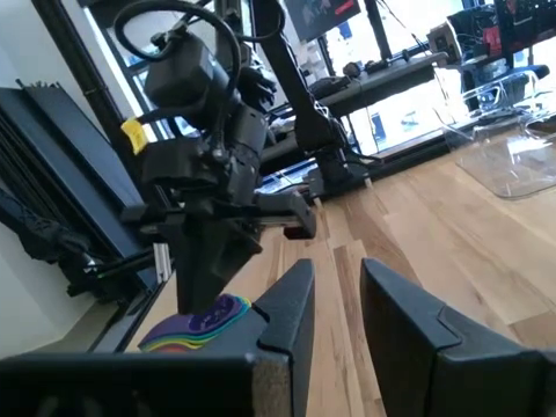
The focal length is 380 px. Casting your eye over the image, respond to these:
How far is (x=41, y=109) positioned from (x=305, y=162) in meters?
2.339

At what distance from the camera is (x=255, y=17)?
590 millimetres

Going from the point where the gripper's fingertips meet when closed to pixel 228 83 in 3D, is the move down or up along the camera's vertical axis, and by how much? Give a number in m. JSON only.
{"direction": "up", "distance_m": 0.129}

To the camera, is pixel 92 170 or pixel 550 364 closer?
pixel 550 364

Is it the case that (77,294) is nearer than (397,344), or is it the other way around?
(397,344)

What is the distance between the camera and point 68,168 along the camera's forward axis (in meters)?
2.711

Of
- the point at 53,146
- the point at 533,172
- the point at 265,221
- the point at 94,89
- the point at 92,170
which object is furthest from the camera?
the point at 92,170

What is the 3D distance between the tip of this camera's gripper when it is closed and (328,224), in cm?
54.3

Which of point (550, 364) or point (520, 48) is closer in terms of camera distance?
point (550, 364)

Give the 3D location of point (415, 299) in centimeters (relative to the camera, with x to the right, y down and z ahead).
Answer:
(2.9, 1.9, 7.7)

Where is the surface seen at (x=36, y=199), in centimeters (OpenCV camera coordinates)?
(-158.6, -5.7, 258.2)

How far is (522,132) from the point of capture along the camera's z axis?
519 millimetres

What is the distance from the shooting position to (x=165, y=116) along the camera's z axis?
0.323 metres

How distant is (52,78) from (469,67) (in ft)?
9.899

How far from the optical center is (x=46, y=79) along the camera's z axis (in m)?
2.906

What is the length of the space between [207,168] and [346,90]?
0.939m

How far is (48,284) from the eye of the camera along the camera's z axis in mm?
2656

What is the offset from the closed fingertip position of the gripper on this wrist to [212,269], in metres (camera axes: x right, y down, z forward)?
(-0.072, 0.031, 0.206)

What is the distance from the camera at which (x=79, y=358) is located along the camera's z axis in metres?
0.036

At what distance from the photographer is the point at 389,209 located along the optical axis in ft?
1.968

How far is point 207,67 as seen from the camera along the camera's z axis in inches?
12.31

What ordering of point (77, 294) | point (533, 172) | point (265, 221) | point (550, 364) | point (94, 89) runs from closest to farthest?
point (550, 364), point (265, 221), point (533, 172), point (94, 89), point (77, 294)

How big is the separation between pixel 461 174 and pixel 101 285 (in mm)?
788

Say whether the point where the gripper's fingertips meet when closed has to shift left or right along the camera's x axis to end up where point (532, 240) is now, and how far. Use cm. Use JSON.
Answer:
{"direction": "right", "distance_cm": 25.4}

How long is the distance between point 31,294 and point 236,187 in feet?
9.226

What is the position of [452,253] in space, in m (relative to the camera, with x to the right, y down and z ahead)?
(0.203, 0.052, 0.421)

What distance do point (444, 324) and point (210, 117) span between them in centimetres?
30.0
